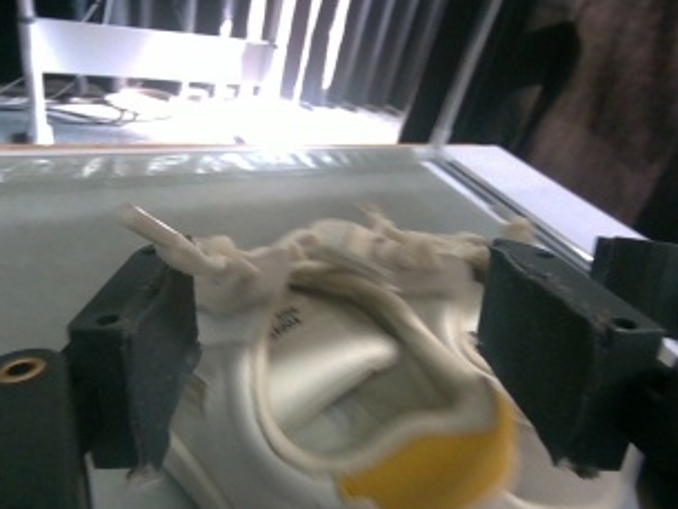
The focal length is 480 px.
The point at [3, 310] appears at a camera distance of 18 centimeters.
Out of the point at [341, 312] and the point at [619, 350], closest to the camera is the point at [619, 350].
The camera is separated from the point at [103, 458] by 7 centimeters.
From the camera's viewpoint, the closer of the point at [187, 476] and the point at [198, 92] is the point at [187, 476].
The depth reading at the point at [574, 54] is 133 centimeters.
